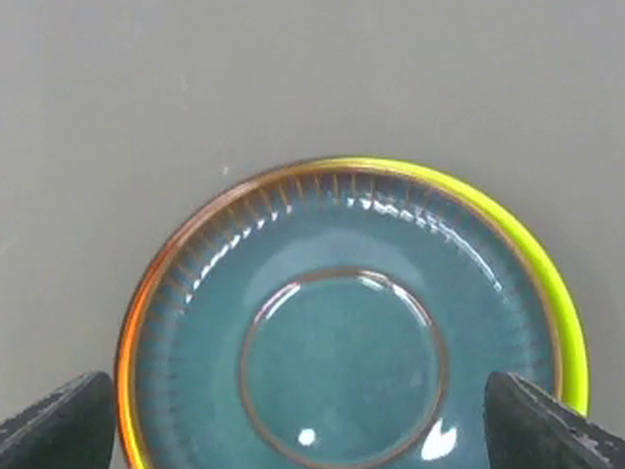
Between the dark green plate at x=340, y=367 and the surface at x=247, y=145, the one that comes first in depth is the dark green plate at x=340, y=367.
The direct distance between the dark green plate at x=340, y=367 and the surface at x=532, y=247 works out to 74 millimetres.
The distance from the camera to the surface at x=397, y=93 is 311 millimetres.
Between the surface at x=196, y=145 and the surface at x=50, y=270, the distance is 78 millimetres.
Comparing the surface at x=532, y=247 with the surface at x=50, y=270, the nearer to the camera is the surface at x=532, y=247.
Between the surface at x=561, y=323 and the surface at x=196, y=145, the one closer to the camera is the surface at x=561, y=323.
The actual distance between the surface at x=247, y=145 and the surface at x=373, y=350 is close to 109 millimetres.
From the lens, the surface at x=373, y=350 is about 246 millimetres away.
